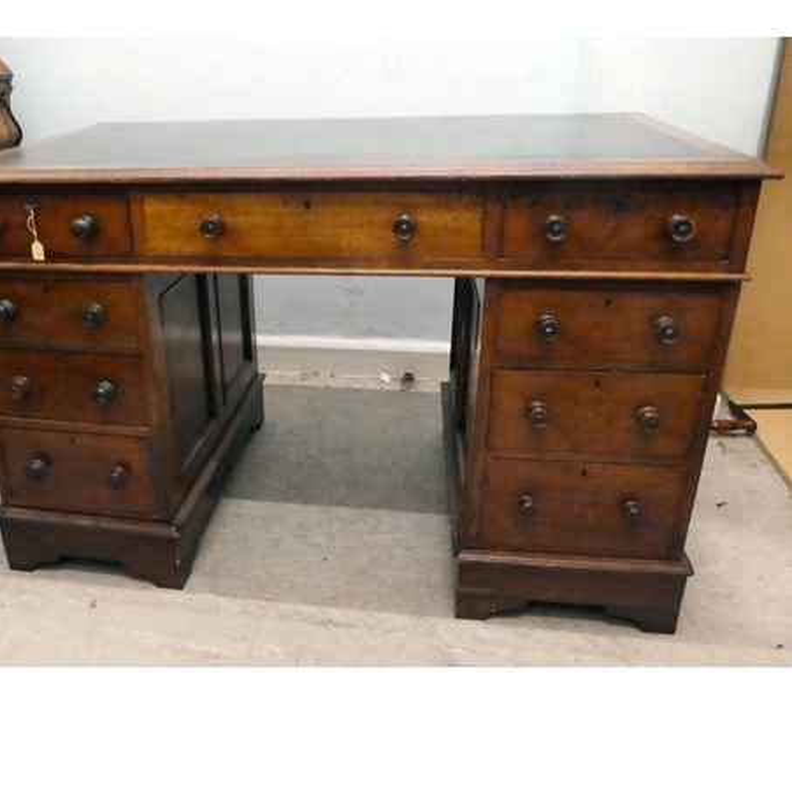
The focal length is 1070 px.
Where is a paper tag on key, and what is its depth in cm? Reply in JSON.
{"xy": [34, 232], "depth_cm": 170.7}
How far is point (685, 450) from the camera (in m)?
1.705
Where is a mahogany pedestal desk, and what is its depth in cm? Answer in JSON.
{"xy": [360, 199], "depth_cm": 162.4}
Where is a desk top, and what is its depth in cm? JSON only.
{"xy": [359, 150], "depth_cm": 175.1}
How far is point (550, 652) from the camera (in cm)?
178.6
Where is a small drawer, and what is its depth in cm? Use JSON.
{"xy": [318, 227], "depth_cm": 164.9}
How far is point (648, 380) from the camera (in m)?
1.673
